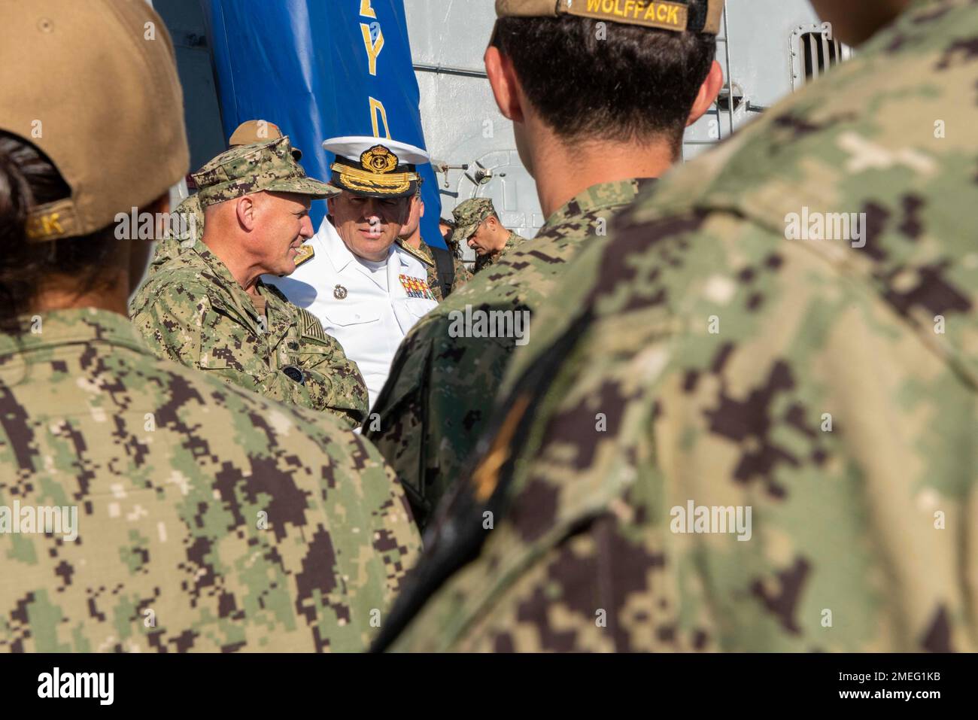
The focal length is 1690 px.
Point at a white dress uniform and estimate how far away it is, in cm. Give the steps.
Location: (360, 299)
Edges: (307, 244), (401, 338)
Apparent span = sqrt((401 - 307)^2 + (338 - 244)^2) = 133 px
Physical span ≈ 27.7 cm
Depth = focal length * physical span / apparent span = 1690 * 27.7 / 133 = 352.0 cm
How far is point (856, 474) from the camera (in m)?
1.373
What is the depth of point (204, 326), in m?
2.816
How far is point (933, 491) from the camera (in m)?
1.371
